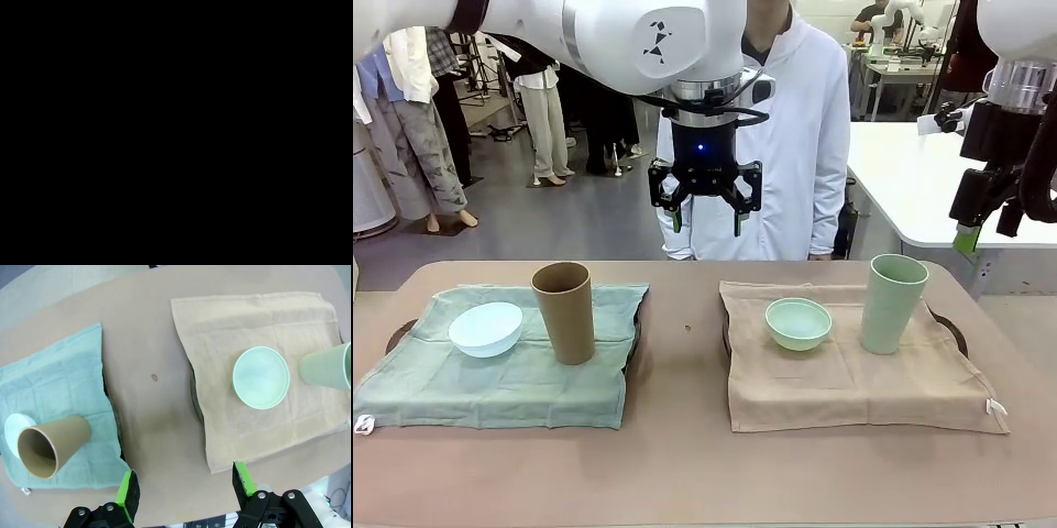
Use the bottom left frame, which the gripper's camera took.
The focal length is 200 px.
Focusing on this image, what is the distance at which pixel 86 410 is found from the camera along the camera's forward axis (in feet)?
1.19

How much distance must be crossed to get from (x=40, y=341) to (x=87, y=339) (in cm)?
11.9

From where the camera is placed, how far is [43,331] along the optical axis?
0.34 metres

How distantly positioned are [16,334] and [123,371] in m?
0.28

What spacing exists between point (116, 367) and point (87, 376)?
5.9 cm

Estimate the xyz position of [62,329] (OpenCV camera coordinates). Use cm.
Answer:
(-22.9, -14.8, 35.0)

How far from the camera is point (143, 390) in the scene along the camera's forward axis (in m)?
0.39

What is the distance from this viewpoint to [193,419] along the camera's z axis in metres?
0.40

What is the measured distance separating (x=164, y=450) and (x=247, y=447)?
17.0 centimetres

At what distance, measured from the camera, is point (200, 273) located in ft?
1.17

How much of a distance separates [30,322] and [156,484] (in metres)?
0.46

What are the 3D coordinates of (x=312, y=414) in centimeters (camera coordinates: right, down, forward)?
(29.5, 2.8, 34.9)

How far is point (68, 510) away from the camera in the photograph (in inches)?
16.07

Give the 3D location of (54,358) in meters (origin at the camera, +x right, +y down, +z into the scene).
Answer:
(-0.234, -0.084, 0.340)

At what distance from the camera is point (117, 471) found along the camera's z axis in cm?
37.9

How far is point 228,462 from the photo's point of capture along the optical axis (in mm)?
362

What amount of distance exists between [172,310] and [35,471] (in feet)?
1.19

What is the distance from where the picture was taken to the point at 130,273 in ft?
1.15
